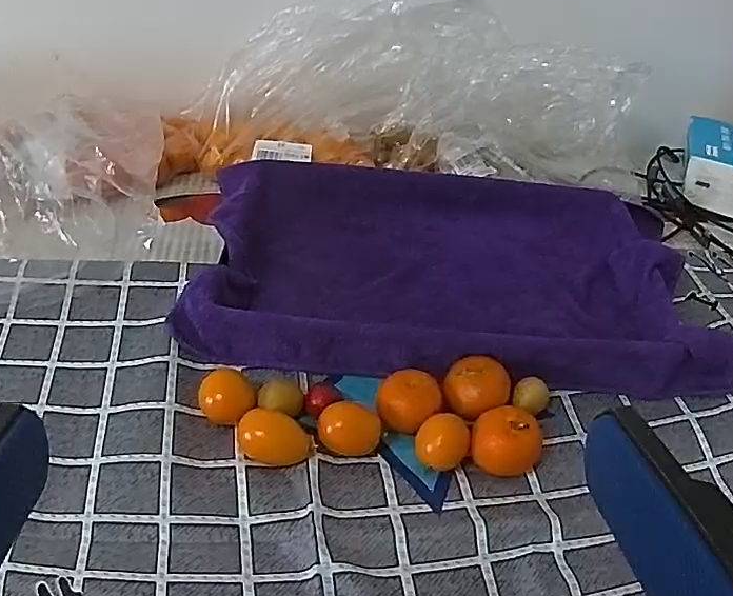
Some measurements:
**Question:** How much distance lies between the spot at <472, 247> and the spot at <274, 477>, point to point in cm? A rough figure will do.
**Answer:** 27cm

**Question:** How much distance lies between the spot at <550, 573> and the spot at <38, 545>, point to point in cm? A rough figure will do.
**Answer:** 27cm

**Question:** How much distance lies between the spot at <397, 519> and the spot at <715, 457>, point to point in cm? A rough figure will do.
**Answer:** 22cm

